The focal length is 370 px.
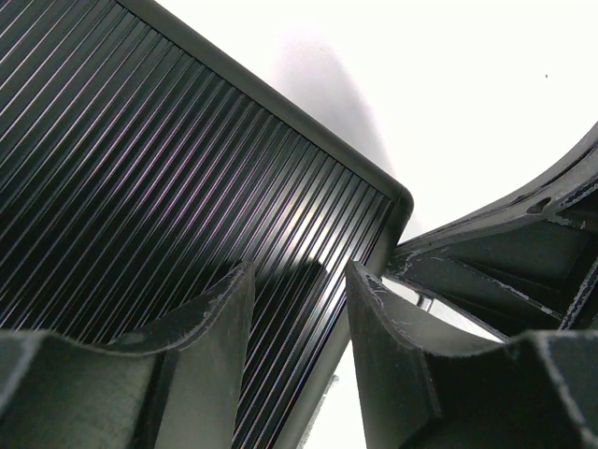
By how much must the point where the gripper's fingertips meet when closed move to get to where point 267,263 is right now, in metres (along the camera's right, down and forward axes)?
(-0.013, -0.002, 0.009)

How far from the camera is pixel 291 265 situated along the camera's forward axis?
161mm

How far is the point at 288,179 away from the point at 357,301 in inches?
2.65

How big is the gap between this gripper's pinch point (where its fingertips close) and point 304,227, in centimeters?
2.3

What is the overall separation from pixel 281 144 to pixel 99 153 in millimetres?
74

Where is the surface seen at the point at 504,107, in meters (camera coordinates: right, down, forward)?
(0.162, -0.096, 0.291)

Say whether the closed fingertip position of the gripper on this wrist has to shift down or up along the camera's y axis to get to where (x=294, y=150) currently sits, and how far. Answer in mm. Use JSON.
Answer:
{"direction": "up", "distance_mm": 52}

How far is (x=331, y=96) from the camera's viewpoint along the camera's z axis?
237 millimetres

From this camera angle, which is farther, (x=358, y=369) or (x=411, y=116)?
(x=411, y=116)

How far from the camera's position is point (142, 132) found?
14.8 cm

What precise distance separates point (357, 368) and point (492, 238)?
0.076 metres

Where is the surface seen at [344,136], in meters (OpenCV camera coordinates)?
(0.028, -0.059, 0.238)

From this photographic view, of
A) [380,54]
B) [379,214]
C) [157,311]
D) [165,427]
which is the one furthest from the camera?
[380,54]

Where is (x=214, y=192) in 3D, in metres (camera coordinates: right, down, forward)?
(-0.037, -0.015, 0.154)

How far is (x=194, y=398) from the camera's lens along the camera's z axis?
0.241 ft

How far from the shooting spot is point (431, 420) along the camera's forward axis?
0.061 meters

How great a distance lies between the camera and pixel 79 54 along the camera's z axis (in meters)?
0.144

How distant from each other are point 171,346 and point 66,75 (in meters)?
0.130

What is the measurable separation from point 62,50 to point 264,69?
4.37 inches

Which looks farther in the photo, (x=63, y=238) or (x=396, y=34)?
(x=396, y=34)

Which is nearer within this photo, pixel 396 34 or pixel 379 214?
pixel 379 214

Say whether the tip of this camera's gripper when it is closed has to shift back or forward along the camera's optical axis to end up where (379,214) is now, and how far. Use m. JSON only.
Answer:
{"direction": "forward", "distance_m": 0.026}

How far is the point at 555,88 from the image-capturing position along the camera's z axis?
1.028ft

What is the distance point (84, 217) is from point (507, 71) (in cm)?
32.0

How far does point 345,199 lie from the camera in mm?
171

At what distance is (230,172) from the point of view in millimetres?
156

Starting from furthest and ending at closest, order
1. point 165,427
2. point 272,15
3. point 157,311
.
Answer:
point 272,15, point 157,311, point 165,427
